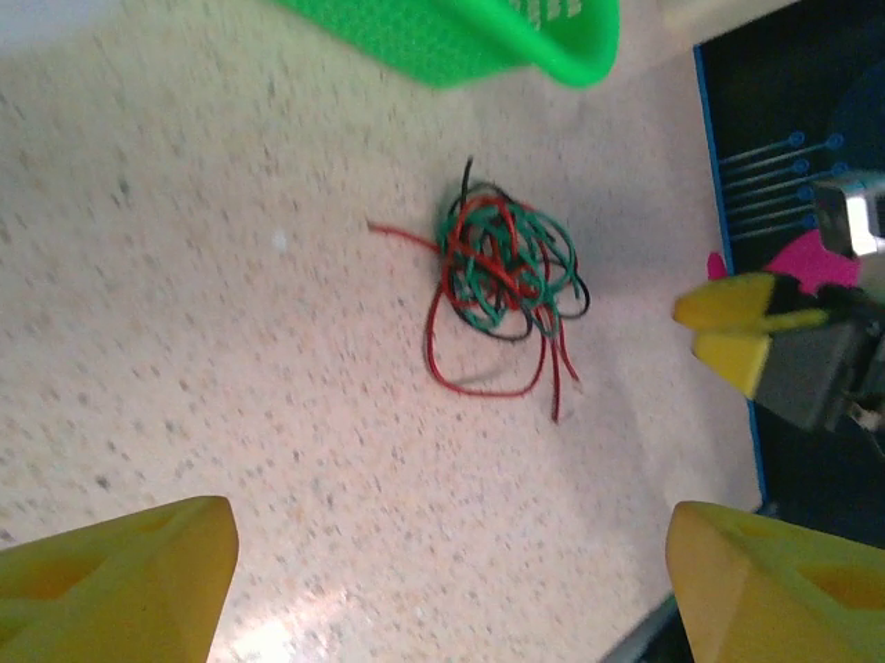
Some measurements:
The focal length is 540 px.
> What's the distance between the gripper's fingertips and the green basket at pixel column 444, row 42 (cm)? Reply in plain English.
My estimate: 23.2 cm.
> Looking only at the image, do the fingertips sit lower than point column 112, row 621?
No.
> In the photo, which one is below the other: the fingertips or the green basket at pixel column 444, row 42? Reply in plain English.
The fingertips appear below the green basket at pixel column 444, row 42 in the photo.
